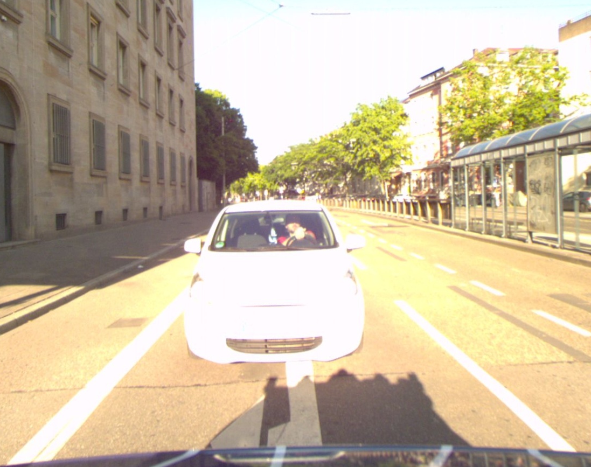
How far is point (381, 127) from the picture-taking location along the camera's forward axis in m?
63.3

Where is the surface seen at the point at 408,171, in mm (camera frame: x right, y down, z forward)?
(16246, -9260, 71309)

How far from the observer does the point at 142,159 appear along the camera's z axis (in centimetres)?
2518

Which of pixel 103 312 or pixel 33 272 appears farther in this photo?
pixel 33 272

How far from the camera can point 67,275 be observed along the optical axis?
1002 cm

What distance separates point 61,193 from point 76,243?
181cm

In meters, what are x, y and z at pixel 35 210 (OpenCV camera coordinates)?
(-7.76, -0.70, 14.35)

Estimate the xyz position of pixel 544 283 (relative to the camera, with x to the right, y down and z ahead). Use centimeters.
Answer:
(425, 83, 862)

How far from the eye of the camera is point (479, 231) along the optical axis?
17.2m

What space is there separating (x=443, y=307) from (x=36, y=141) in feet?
42.2

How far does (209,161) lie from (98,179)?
105 ft

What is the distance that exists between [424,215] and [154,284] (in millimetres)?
15030

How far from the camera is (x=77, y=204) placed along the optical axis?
17.3 metres

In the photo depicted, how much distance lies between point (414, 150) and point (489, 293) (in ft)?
211

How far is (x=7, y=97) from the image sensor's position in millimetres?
13095

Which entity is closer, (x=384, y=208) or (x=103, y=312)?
(x=103, y=312)

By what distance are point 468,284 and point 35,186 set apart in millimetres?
12392

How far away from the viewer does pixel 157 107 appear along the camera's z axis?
28.0 metres

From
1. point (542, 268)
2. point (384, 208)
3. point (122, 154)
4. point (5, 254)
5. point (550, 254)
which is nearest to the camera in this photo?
point (542, 268)

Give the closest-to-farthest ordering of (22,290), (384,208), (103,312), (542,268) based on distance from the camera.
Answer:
(103,312), (22,290), (542,268), (384,208)

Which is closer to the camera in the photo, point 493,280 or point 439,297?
point 439,297

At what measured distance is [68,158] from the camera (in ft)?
53.8

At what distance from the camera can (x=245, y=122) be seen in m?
61.6
